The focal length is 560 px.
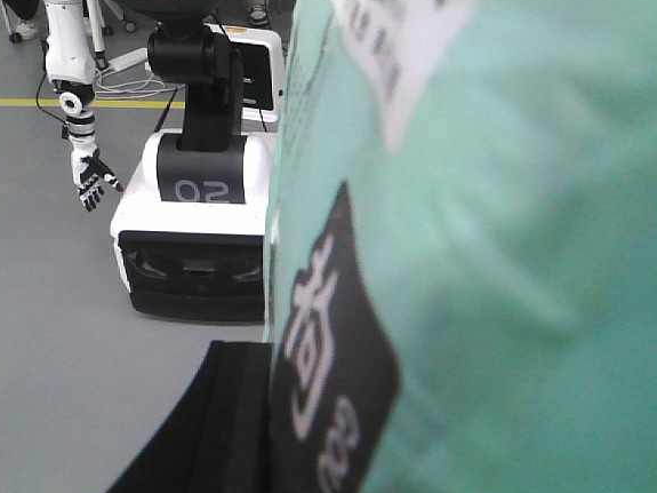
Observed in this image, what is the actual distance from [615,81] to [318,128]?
0.193 feet

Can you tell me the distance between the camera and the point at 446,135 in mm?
72

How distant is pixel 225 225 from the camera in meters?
1.33

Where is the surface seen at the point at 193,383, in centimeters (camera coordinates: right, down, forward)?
(-2.5, 2.5, 10.3)

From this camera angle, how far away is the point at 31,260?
1656 millimetres

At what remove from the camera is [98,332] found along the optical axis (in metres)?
1.46

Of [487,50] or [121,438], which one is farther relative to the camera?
[121,438]

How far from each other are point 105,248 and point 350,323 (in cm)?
175.5

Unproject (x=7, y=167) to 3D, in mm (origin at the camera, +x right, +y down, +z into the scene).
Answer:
(-1156, -285, 2013)

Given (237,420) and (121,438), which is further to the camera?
(121,438)

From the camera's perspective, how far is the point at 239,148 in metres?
1.33

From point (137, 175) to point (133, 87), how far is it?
122.4 centimetres

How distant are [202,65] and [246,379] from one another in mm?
1150

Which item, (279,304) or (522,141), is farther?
(279,304)

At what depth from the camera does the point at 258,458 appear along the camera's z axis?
87 millimetres

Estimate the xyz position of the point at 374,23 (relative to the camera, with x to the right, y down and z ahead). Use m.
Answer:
(0.007, -0.035, 0.087)

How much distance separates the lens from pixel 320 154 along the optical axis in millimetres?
110

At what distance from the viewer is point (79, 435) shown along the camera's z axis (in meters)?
1.25

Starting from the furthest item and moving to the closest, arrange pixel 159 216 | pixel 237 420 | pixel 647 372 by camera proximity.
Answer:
pixel 159 216
pixel 237 420
pixel 647 372

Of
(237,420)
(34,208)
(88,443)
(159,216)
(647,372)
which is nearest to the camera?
(647,372)

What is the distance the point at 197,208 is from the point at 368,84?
131.1 centimetres

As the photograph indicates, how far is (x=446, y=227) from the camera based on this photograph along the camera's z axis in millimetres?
74

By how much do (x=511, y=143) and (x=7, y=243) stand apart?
1.92 metres
